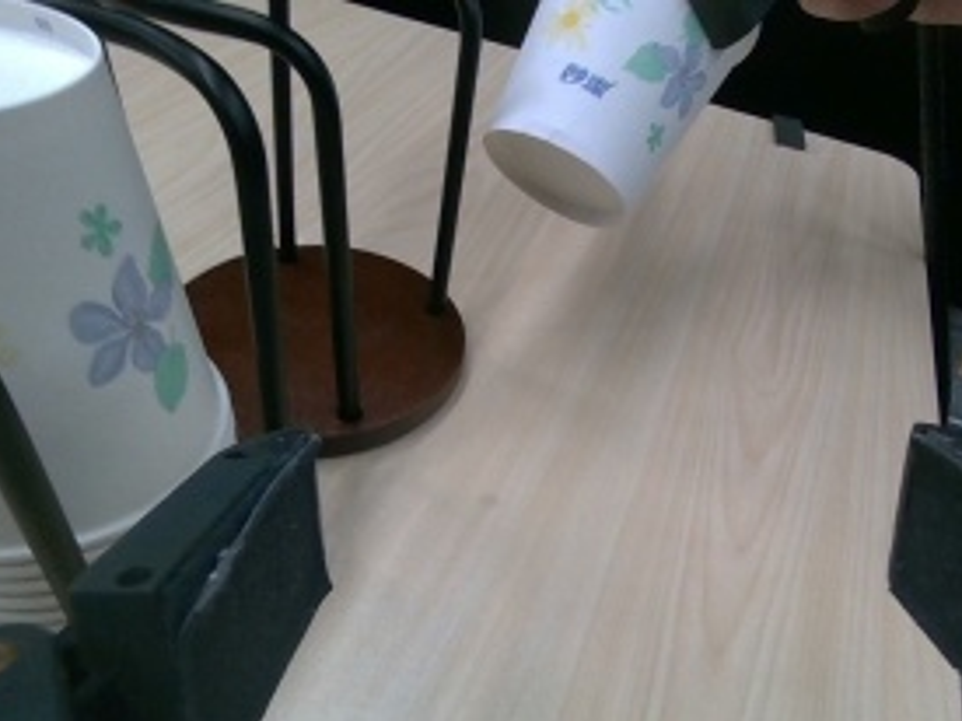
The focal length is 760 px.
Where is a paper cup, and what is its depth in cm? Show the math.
Location: (620, 71)
Edge pixels: (519, 54), (679, 134)
Size in the image = √((679 - 519)² + (134 - 54)²) = 179 px
True size ≈ 5.4 cm
Distance from the camera = focal length × true size / size in the image = 760 × 5.4 / 179 = 22.9 cm
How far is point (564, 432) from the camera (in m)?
0.269
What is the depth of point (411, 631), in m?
0.205
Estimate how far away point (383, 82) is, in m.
0.461
